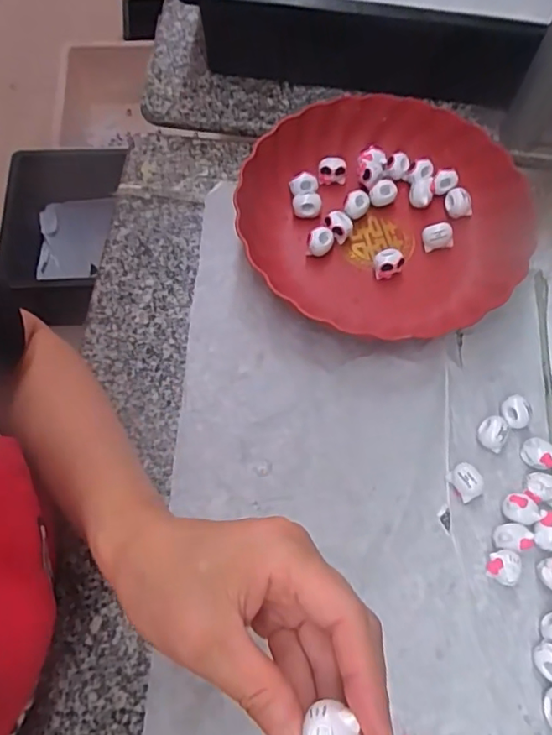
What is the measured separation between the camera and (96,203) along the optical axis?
4.405 feet

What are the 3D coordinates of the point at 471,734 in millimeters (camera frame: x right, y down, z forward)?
(128, 240, 343)

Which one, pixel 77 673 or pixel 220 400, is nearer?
pixel 77 673

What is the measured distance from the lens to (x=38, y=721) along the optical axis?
0.342 metres

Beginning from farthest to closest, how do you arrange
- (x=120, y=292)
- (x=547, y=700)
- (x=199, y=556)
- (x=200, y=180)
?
(x=200, y=180) > (x=120, y=292) > (x=547, y=700) > (x=199, y=556)

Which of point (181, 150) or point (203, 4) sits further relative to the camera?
point (181, 150)

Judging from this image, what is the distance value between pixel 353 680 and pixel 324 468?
228 mm

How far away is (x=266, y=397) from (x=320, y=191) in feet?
0.711

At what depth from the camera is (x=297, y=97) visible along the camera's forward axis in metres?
0.573

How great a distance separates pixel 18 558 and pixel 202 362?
24.2cm

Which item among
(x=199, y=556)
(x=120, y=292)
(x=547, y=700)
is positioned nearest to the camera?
(x=199, y=556)

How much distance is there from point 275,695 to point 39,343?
0.261m

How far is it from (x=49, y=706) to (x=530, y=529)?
34.8 cm

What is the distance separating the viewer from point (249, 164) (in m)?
0.488

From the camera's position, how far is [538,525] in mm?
386

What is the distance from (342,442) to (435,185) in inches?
10.29

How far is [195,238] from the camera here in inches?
19.71

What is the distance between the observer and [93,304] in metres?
0.469

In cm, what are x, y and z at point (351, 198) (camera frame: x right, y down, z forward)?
(6.7, -14.9, 49.3)

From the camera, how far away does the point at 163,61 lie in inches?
22.84

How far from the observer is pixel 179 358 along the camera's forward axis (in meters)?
0.450

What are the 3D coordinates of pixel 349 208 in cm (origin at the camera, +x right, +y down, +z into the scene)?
(6.6, -14.1, 49.6)
